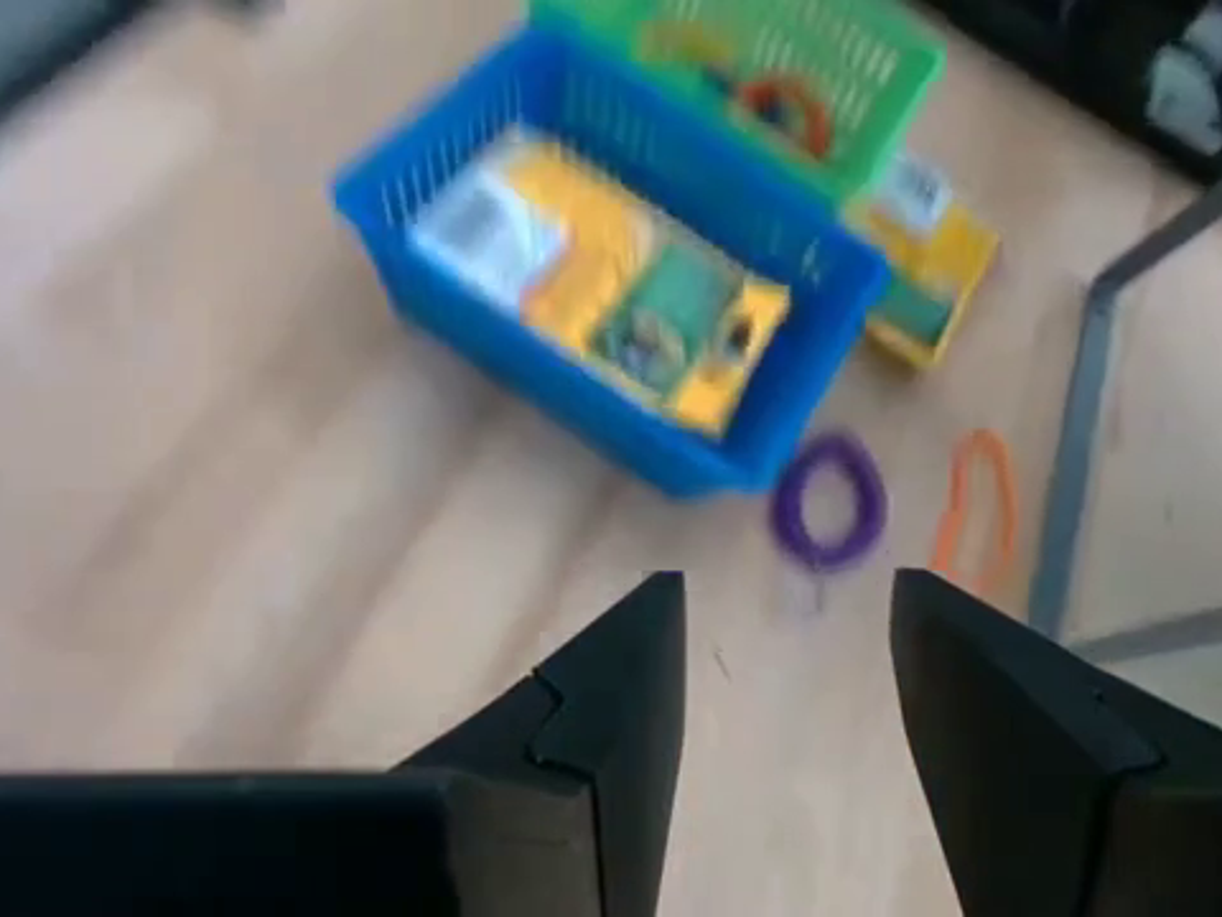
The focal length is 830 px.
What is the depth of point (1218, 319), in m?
0.447
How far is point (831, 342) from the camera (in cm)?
27.5
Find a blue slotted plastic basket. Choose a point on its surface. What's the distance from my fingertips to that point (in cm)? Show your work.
Where the fingertips would meet: at (785, 603), depth ≈ 10.9 cm
Blue slotted plastic basket: at (546, 85), depth ≈ 29.5 cm
Forward = object depth − fingertip depth = 29.5 − 10.9 = 18.6 cm
Right of the fingertips ≈ -6.8 cm
Down from the fingertips ≈ -15.4 cm
Straight-line distance = √(forward² + right² + down²) = √(18.6² + (-6.8)² + (-15.4)²) = 25.1 cm
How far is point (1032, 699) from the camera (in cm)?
6.9
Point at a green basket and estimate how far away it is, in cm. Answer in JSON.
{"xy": [851, 47], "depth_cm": 36.3}
